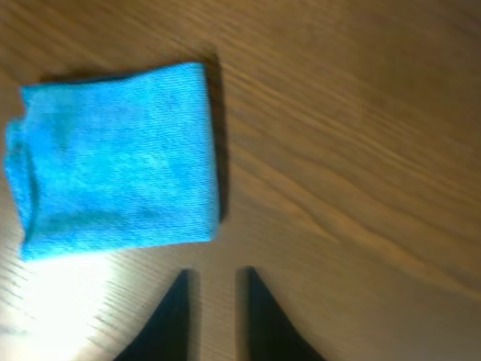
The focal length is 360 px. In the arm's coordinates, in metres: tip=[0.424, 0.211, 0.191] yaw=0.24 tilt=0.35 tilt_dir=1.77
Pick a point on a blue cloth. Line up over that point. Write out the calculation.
Blue cloth: pixel (110, 164)
Spot straight below the gripper: (210, 193)
Gap right in the image ≈ -0.073 m
Gap up in the image ≈ 0.021 m
Image right, in the arm's axes = (cos(yaw), sin(yaw)) = (cos(0.24), sin(0.24)) = (0.971, 0.238)
Image up, in the arm's axes = (-sin(yaw), cos(yaw)) = (-0.238, 0.971)
Move = gap right · image right + gap up · image up = -0.073 · (0.971, 0.238) + 0.021 · (-0.238, 0.971) = (-0.076, 0.003) m
Goal = tip + move = (0.424, 0.211) + (-0.076, 0.003) = (0.348, 0.214) m
Distance to move = √((-0.076)² + 0.003²) = 0.076 m
Lined up already (within 0.02 m)? 0.076 ≥ 0.02, so no
